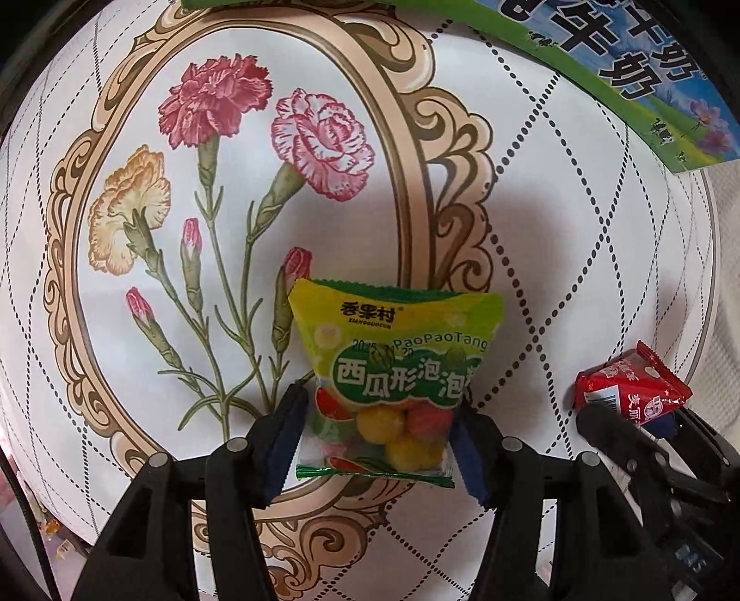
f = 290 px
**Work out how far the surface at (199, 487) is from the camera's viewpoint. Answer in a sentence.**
Its depth is about 6.2 centimeters.

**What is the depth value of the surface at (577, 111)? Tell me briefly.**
Somewhere near 10.7 centimeters.

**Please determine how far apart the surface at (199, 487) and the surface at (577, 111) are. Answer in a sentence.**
They're about 25.7 centimeters apart.

